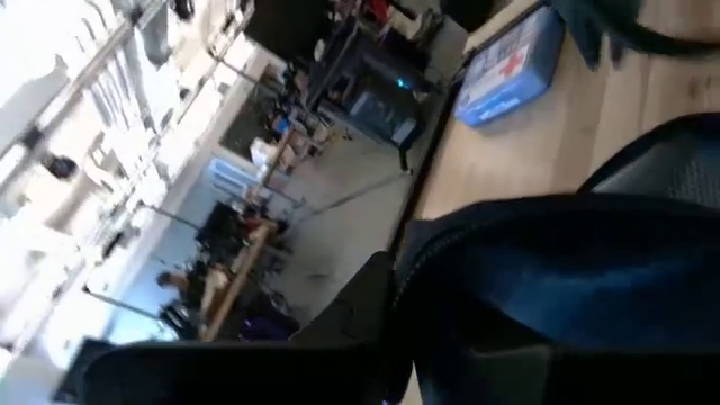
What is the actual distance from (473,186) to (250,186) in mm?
4568

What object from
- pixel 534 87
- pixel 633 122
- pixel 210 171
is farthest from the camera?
pixel 210 171

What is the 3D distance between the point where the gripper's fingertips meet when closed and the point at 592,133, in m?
0.37

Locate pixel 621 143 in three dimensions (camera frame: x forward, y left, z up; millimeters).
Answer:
(343, -246, 60)

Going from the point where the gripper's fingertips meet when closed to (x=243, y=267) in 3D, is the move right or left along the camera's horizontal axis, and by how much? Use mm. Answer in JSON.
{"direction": "left", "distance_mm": 1072}

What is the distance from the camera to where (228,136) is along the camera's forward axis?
4765 mm

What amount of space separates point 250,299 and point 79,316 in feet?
5.86

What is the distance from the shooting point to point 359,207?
371.7cm

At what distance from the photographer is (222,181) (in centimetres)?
469.0

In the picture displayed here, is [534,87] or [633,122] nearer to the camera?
[633,122]

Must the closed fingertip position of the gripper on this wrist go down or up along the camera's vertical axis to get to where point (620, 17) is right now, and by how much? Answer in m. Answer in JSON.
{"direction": "up", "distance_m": 0.123}

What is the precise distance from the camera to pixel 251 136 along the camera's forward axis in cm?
485.5

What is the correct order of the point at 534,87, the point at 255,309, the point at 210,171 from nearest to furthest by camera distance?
the point at 534,87 < the point at 255,309 < the point at 210,171

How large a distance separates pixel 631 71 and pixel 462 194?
0.806 ft

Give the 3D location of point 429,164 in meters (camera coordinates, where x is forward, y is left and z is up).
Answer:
(0.687, -0.125, 0.078)

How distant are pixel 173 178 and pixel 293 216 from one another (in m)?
1.59

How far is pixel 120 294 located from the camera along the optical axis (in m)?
3.76

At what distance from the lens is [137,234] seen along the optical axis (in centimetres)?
400.0

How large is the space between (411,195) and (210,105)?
4.77 m

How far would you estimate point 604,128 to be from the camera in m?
0.37

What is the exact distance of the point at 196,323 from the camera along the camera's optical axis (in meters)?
3.28

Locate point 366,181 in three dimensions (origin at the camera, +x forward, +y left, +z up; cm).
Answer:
(391.7, -3.4, 26.2)

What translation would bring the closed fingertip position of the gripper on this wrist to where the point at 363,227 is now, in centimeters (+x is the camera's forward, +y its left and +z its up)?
(325.7, 0.1, -18.1)

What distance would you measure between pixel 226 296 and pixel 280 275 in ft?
3.48

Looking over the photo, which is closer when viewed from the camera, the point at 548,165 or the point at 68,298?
the point at 548,165

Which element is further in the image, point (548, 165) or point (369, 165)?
point (369, 165)

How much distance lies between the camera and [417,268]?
80mm
